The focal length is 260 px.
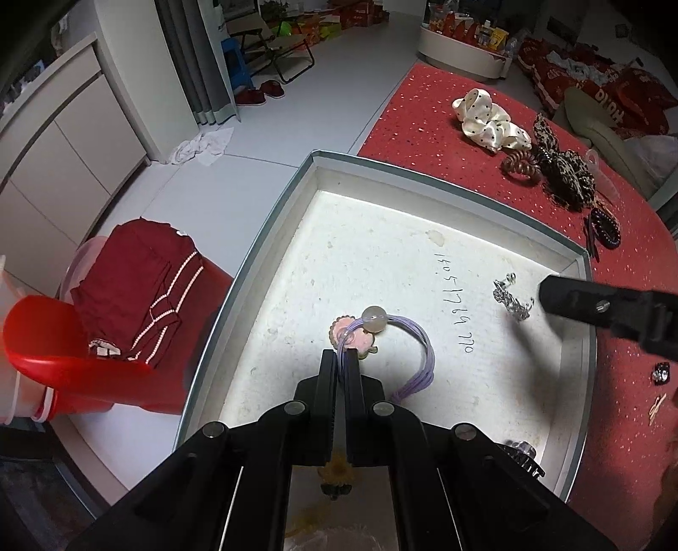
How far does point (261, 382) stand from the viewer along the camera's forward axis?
12.8cm

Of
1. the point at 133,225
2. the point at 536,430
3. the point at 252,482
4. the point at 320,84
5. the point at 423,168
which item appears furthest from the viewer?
the point at 320,84

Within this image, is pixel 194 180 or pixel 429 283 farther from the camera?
pixel 194 180

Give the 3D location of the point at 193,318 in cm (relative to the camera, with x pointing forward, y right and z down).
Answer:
(45.0, -29.1, 5.5)

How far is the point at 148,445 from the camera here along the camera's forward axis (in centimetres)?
56.3

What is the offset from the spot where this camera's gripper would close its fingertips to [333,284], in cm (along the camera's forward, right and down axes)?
(1.8, -0.5, -3.8)

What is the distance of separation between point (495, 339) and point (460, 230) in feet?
0.251

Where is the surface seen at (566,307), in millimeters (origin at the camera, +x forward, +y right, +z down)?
(88, 104, 8)

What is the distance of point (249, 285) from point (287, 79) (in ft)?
5.835

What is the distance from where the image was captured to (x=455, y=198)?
0.145 m

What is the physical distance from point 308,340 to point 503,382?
0.117m

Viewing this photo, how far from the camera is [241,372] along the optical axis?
0.425 ft

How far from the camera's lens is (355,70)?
1.341m

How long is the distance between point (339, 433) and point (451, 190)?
15.0 cm

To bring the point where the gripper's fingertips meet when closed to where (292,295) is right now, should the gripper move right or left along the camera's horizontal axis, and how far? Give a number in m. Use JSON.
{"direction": "left", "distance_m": 0.028}

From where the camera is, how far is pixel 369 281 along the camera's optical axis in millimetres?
150

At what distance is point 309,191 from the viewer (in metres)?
0.161

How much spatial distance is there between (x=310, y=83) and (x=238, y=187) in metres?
0.962

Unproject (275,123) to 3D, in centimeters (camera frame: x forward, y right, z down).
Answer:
(106.3, -32.5, -81.1)

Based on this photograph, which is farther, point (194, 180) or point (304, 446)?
point (194, 180)

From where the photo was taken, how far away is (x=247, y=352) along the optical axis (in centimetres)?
13.3

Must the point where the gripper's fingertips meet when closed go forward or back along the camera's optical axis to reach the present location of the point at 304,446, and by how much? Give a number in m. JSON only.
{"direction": "back", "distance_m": 0.062}

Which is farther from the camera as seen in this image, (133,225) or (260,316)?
(133,225)

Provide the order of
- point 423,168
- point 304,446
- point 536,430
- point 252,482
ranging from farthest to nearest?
1. point 423,168
2. point 536,430
3. point 304,446
4. point 252,482

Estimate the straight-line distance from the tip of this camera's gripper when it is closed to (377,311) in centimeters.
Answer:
3.1

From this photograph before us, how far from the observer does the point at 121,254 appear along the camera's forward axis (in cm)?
43.4

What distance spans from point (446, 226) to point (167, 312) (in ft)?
1.507
